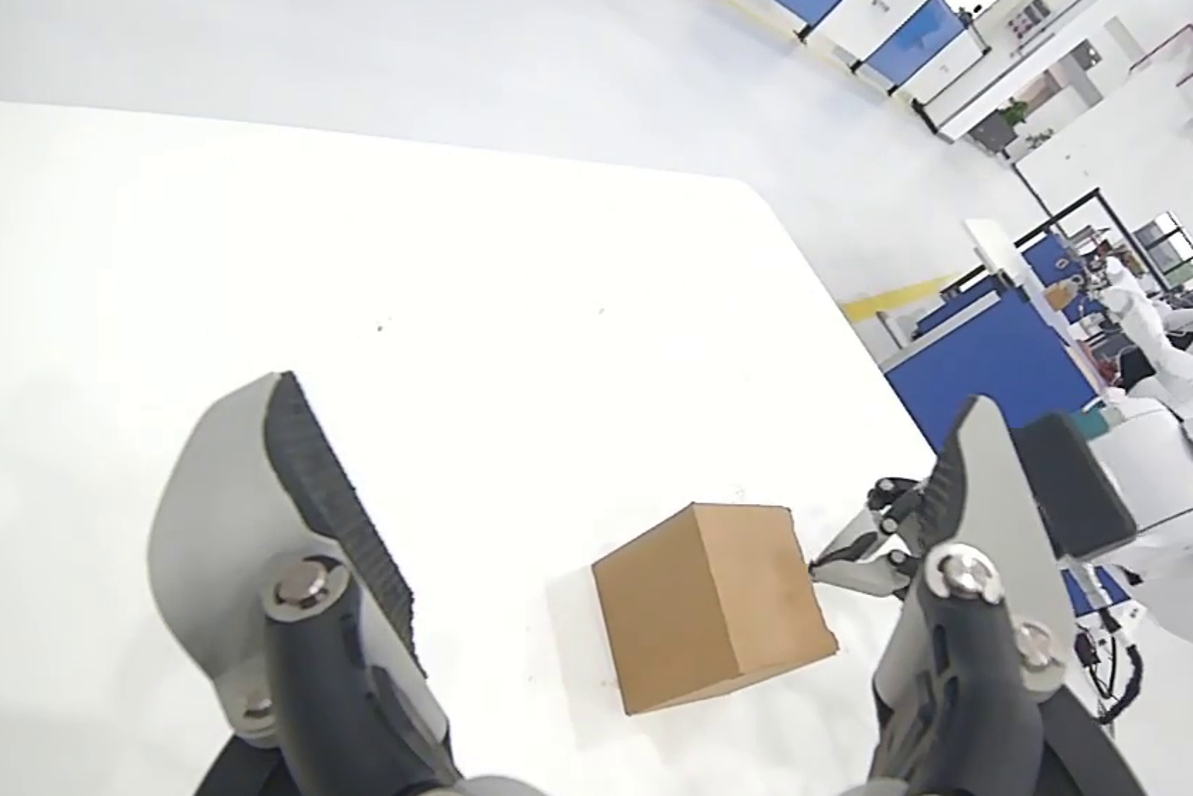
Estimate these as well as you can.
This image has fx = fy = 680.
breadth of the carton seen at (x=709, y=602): 0.109 m
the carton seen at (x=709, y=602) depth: 0.314 m
